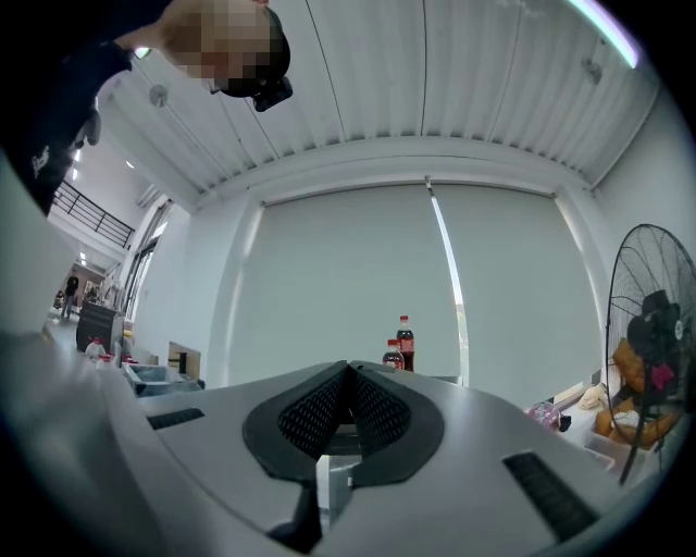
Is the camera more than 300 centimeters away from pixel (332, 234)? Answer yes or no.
No
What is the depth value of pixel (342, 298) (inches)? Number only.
42.9
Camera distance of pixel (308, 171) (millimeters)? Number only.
1350
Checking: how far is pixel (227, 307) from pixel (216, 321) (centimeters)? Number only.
15.1
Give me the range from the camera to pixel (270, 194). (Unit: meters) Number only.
1.502
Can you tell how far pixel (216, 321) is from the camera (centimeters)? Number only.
103.5
